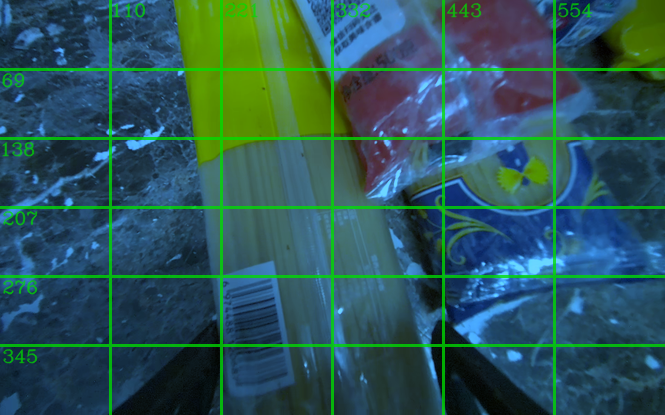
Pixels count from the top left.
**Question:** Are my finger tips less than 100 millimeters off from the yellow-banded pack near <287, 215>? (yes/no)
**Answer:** yes

